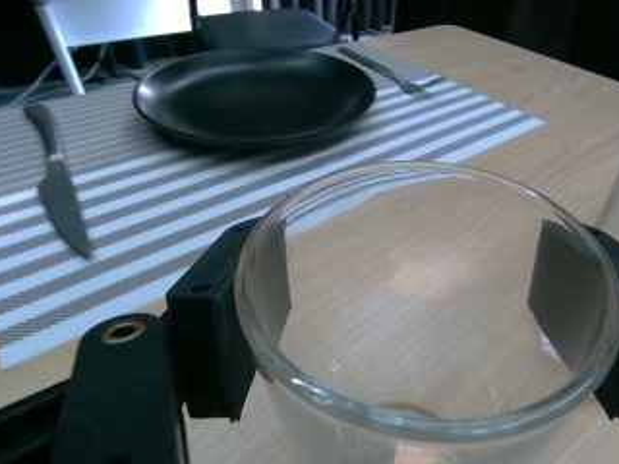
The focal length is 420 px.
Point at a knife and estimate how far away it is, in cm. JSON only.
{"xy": [57, 188], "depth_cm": 28.9}
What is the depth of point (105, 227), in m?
0.268
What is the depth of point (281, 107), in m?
0.396
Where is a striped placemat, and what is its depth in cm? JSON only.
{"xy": [167, 190], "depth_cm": 30.1}
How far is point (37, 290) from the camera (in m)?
0.227
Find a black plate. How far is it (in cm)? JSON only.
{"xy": [238, 99], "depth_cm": 40.0}
